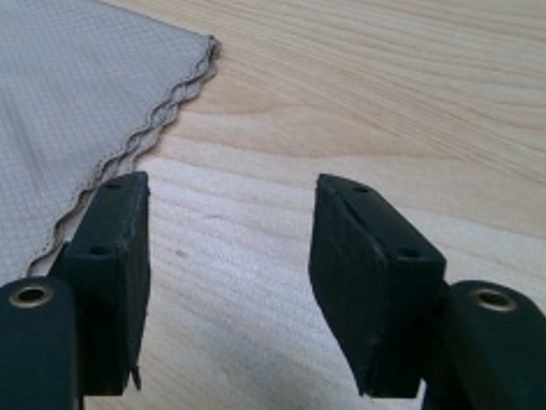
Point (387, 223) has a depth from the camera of 8.4 centimetres.
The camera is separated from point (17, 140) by 17.2 centimetres.
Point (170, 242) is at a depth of 15.1 centimetres.
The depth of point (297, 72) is 19.3 centimetres.
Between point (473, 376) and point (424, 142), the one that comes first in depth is point (473, 376).
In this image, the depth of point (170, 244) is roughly 15.0 centimetres.
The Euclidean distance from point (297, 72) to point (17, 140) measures 10.7 centimetres.
